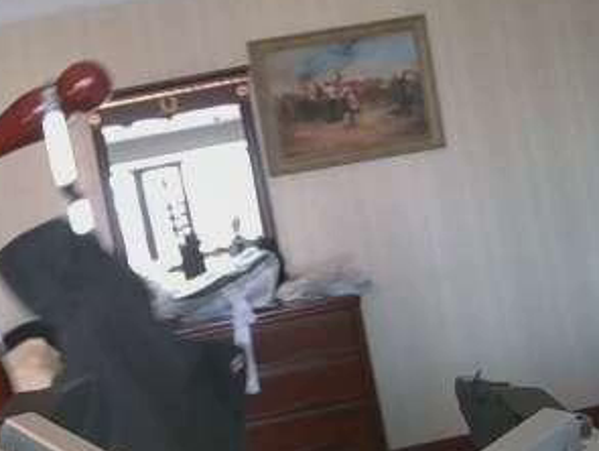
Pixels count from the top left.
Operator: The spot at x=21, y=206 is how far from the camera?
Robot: The camera is 346.0 centimeters from the spot at x=21, y=206.
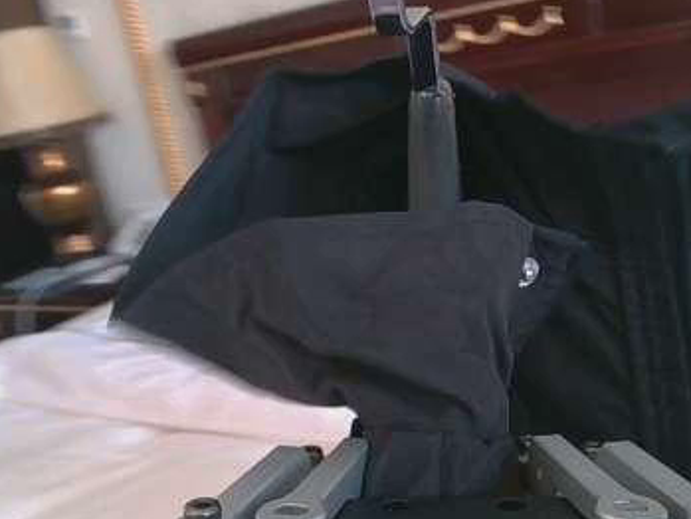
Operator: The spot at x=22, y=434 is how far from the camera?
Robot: The camera is 134.9 centimeters from the spot at x=22, y=434.
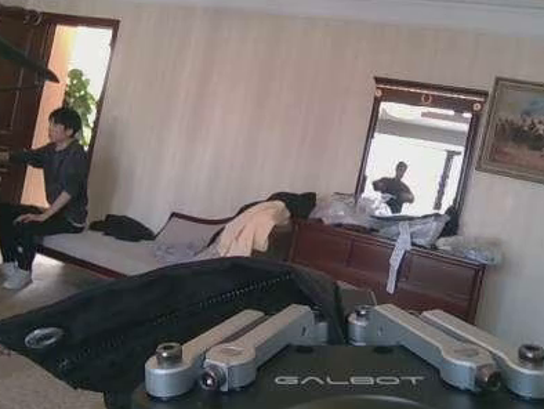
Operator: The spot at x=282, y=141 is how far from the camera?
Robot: The camera is 401.0 centimeters from the spot at x=282, y=141.
